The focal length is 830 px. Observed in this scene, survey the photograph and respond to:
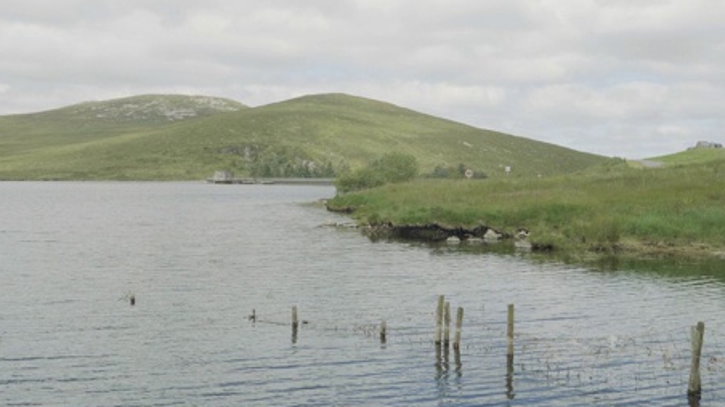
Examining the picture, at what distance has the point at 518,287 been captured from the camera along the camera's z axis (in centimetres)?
5258

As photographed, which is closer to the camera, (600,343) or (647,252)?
(600,343)

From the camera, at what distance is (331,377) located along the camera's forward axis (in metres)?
30.9

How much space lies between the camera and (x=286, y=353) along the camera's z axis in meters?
35.0

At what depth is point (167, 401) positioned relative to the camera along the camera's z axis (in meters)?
27.9

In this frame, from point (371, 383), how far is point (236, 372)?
548cm

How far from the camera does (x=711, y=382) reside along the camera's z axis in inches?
1170

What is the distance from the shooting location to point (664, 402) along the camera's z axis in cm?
2737

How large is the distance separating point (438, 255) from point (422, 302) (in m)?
23.9

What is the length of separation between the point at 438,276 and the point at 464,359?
2493 cm

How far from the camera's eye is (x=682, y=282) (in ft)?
177

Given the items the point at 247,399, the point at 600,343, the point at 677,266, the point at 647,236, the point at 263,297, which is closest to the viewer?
the point at 247,399

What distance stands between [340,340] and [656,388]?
14.1 meters

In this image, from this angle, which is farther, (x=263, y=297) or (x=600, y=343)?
(x=263, y=297)

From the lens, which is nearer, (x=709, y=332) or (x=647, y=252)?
(x=709, y=332)

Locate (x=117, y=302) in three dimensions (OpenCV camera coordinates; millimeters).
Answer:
(-14267, 5764, 48181)

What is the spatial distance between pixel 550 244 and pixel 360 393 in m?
49.3

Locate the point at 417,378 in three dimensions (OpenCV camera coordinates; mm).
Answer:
(2065, 6558, 30687)

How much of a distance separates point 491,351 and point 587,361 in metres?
4.10

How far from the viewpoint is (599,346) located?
35.3m

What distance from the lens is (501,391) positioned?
95.0 feet

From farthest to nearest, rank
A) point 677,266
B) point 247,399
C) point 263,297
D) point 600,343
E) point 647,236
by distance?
1. point 647,236
2. point 677,266
3. point 263,297
4. point 600,343
5. point 247,399

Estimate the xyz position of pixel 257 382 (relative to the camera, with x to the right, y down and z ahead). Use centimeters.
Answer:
(-388, 660, 3038)
